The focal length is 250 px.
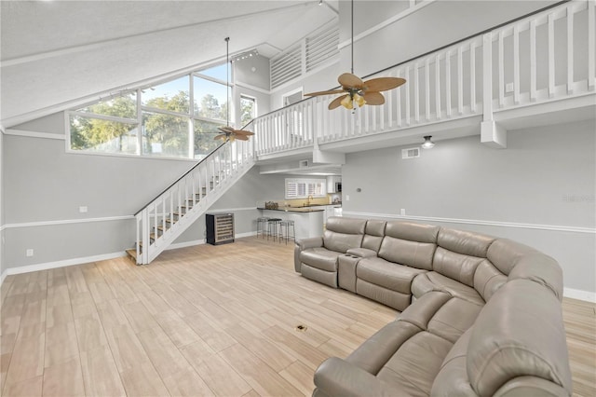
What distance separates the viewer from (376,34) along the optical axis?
5793 mm

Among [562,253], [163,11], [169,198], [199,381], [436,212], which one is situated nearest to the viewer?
[199,381]

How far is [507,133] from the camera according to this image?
12.9 ft

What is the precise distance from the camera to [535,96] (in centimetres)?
303

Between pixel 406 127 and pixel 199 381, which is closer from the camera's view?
pixel 199 381

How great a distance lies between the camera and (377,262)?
360 cm

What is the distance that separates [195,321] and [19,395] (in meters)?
1.44

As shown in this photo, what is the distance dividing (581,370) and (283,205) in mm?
7739

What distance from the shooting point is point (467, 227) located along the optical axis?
4363 mm

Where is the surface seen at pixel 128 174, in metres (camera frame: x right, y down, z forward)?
(-4.12, -0.58, 6.05)

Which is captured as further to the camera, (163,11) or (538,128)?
(538,128)

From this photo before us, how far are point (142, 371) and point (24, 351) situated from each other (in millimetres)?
1397

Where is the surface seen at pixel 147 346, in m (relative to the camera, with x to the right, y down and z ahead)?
(-1.55, 1.52, 2.58)

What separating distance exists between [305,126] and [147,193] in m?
4.33

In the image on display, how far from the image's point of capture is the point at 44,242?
511cm

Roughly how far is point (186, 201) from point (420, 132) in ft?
16.9

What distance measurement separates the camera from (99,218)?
5.68 meters

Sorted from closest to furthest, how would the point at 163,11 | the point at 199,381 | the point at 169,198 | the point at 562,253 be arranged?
the point at 199,381 → the point at 163,11 → the point at 562,253 → the point at 169,198

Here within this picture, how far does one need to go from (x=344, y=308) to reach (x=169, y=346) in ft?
6.83

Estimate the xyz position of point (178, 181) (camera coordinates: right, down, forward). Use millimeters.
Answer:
(-2850, -410, 5949)

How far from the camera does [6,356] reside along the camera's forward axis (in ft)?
8.04

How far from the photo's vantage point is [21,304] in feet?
11.7

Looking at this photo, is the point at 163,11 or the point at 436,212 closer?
the point at 163,11
